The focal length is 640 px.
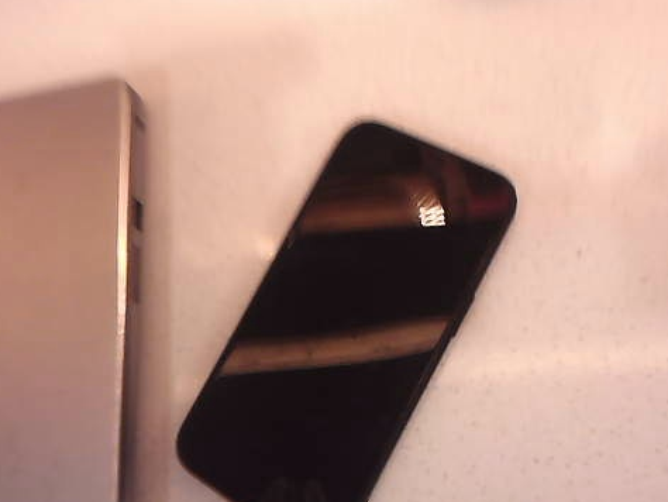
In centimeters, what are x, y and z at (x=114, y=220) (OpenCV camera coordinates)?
(-9.5, -1.3, 28.4)

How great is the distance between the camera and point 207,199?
11.69 inches

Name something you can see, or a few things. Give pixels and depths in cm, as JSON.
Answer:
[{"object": "phone", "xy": [351, 333], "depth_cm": 25.4}]

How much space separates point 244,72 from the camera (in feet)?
1.004

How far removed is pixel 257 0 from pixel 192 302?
0.147 meters

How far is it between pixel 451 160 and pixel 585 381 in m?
0.100

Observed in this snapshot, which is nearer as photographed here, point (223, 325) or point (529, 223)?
point (529, 223)

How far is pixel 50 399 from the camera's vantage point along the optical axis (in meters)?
0.271

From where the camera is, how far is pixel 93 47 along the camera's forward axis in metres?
0.333

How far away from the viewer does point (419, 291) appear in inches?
9.84

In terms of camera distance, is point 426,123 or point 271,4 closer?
point 426,123

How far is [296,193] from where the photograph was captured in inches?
11.24

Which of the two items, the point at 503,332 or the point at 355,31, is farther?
the point at 355,31

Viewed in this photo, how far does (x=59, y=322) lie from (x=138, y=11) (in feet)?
0.525

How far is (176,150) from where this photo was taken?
0.307 meters

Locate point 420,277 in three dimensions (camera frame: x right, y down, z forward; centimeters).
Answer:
(3.4, 1.0, 25.1)

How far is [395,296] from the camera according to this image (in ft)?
0.827

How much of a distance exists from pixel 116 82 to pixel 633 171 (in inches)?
8.96
